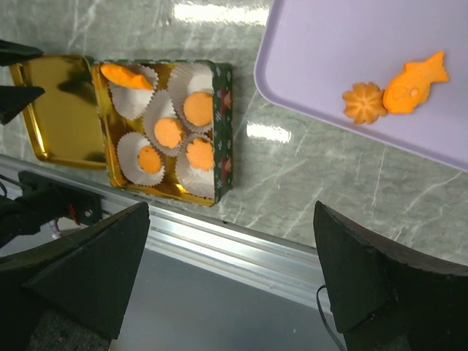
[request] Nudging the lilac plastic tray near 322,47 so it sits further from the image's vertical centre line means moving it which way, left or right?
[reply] right
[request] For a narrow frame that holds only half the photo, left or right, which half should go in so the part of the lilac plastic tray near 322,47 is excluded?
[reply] left
